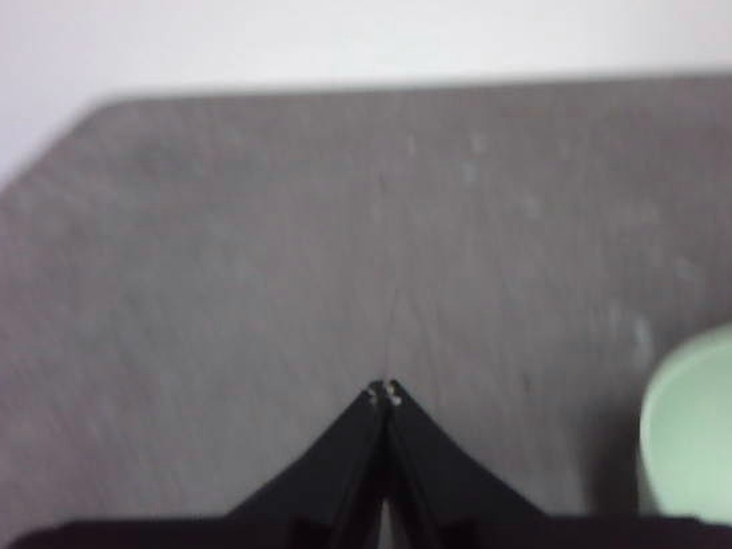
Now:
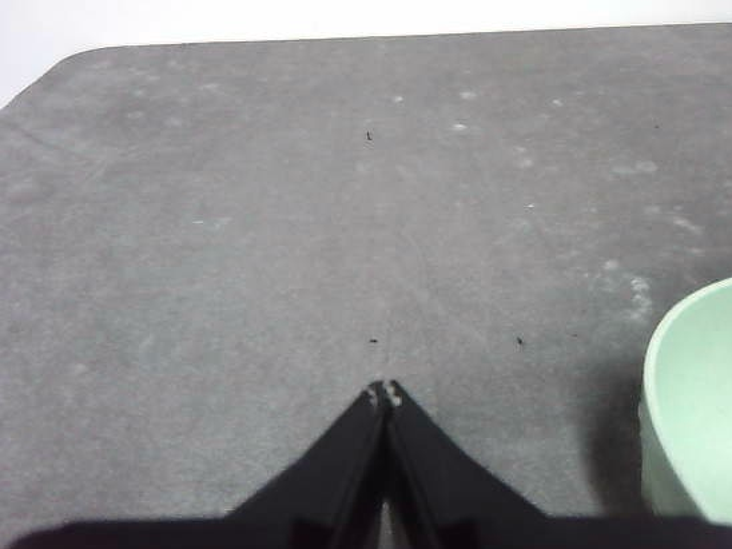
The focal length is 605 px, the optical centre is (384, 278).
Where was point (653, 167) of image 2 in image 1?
[657, 217]
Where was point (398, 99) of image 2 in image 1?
[411, 147]
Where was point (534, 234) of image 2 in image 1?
[540, 278]
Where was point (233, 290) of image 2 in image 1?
[250, 327]
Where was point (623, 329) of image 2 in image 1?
[624, 369]
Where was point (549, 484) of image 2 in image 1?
hidden
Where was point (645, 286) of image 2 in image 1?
[647, 330]
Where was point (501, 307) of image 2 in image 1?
[507, 348]
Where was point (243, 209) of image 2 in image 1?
[262, 249]
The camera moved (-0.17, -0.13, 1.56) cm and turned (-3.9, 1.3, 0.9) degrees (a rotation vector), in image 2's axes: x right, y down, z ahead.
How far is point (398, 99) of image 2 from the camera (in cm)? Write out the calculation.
In image 1: (411, 147)
Lens distortion: small
Without the rotation = (411, 147) rotated by (3.9, -1.3, -0.9) degrees = (395, 103)
Disparity in y = 103 - 99 = 4 px, too small to triangulate
Estimated depth ≈ 57.1 cm
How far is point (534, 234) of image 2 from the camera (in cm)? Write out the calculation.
In image 1: (540, 278)
Lens distortion: small
Without the rotation = (540, 278) rotated by (3.9, -1.3, -0.9) degrees = (525, 235)
Disparity in x = 525 - 534 = -9 px, too small to triangulate
Estimated depth ≈ 38.1 cm
